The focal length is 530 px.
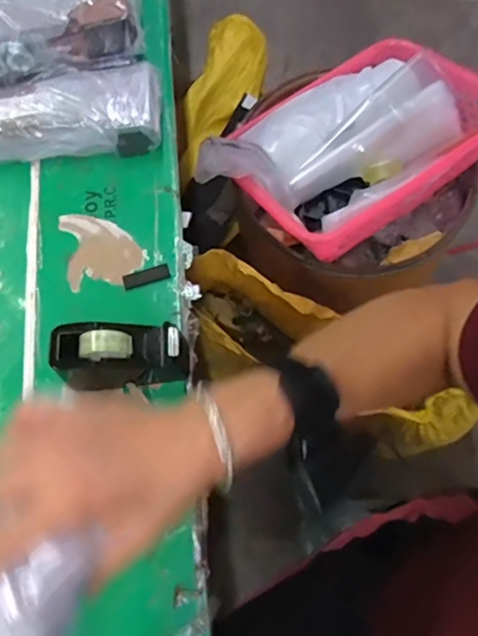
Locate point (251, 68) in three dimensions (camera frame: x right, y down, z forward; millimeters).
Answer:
(25, -477, 1016)

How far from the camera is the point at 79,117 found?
55.8 cm

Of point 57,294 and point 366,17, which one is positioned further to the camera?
point 366,17

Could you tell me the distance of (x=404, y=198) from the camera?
0.686 metres

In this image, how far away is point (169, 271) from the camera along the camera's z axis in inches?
21.58

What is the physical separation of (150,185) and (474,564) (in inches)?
18.57

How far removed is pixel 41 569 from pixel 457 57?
173.9 cm

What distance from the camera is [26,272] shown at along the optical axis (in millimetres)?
548

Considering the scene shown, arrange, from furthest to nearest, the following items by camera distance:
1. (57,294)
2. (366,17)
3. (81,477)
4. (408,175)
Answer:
(366,17) → (408,175) → (57,294) → (81,477)

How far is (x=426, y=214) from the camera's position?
770 mm

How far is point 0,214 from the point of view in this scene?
0.575 metres

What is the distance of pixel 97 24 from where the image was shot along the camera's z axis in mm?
555

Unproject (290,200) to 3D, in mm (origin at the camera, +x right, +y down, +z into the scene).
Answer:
(72, -161, 727)

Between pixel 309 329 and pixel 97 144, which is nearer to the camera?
pixel 97 144

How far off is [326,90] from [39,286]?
0.482 m

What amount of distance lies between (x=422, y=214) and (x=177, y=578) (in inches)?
23.28

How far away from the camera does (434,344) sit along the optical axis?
347 mm

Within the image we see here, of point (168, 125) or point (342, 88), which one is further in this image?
point (342, 88)

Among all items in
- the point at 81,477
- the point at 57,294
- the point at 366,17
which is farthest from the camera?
the point at 366,17

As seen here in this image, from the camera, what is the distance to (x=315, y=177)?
720 mm

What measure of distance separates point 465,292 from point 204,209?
26.71 inches

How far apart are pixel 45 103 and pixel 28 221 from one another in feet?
0.408

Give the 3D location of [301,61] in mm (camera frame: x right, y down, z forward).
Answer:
(163, -669, 1381)
